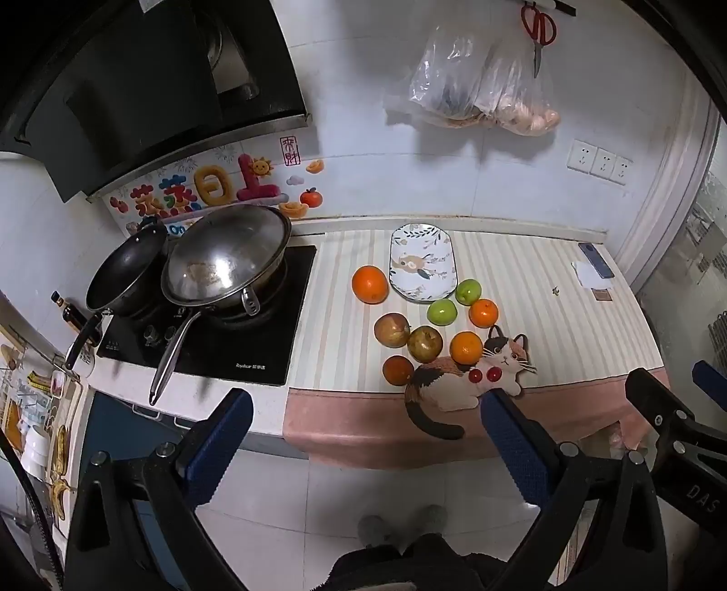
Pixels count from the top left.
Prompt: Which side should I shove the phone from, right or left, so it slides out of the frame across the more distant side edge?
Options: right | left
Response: right

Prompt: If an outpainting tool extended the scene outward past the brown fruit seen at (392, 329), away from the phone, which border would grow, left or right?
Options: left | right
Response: left

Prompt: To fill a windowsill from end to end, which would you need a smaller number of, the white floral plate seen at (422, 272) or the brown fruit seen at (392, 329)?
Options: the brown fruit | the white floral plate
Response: the white floral plate

